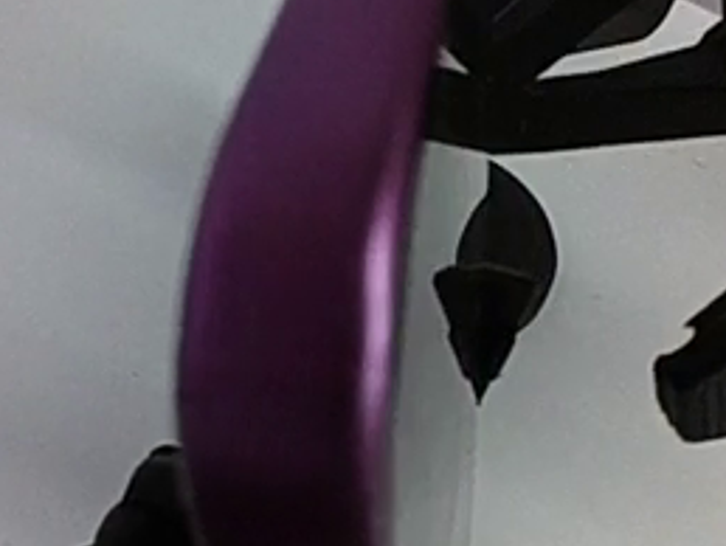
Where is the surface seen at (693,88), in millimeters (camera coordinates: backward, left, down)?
(-162, -59, -33)

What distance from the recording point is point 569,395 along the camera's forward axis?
378mm

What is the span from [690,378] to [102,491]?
0.847ft

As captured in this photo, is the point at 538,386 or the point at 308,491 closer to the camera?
the point at 308,491

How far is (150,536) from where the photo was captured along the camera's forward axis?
9.4 cm

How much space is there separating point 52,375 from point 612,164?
0.959 feet

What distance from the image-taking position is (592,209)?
45.4 centimetres

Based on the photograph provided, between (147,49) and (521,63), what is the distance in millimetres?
370

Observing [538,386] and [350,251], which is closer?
[350,251]

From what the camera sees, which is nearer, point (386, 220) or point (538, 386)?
point (386, 220)

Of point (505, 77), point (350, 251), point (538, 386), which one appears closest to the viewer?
point (350, 251)

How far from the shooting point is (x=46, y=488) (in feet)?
1.04

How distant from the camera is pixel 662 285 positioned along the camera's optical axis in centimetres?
42.8

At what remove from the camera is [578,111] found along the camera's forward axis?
0.16 metres

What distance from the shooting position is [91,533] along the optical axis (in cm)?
31.0

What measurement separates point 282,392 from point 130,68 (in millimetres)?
452

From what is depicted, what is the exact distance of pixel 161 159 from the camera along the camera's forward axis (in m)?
0.43

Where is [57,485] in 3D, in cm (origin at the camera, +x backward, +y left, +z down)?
(-31.8, 10.6, 7.4)

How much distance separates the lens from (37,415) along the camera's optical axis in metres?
0.34

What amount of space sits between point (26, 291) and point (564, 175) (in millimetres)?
259

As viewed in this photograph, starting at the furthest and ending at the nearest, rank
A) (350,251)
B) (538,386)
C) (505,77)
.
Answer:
(538,386) > (505,77) > (350,251)

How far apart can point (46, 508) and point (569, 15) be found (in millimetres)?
251

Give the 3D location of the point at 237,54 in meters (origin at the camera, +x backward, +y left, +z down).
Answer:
(-0.489, 0.065, -0.113)
